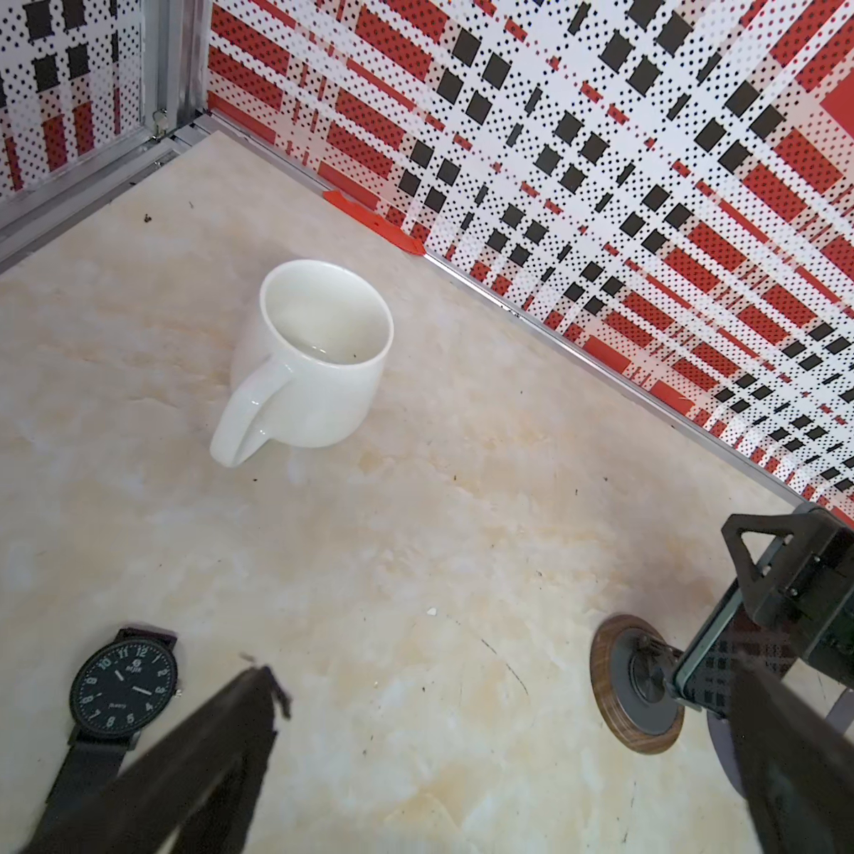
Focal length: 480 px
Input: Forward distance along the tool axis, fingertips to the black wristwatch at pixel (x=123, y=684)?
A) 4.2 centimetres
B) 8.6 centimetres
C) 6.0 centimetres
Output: B
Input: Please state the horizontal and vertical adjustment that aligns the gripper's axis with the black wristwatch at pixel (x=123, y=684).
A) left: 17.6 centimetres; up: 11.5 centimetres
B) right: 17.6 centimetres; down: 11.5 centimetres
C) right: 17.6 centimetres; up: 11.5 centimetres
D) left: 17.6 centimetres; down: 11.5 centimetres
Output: D
